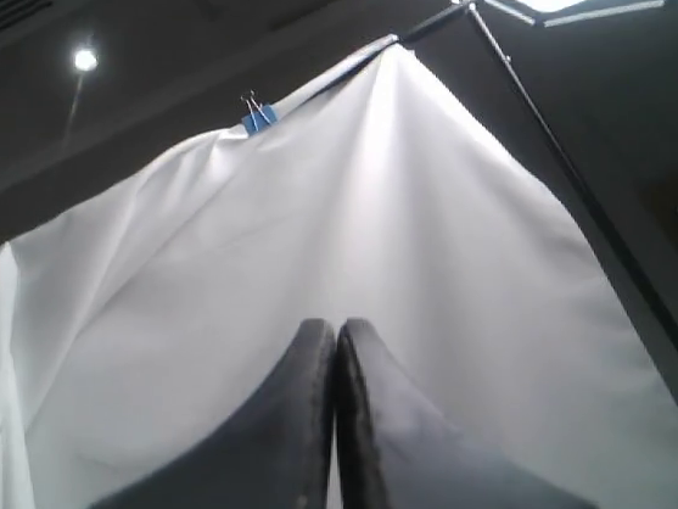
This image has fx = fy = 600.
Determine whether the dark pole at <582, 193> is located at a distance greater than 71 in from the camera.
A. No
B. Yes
A

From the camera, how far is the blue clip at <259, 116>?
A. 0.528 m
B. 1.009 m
B

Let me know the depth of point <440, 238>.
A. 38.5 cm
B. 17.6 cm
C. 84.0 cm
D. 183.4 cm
C

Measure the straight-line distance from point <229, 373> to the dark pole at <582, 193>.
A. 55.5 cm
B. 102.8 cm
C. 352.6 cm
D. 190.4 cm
A

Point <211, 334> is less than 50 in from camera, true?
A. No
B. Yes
B

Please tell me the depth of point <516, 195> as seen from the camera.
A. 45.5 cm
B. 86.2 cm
B

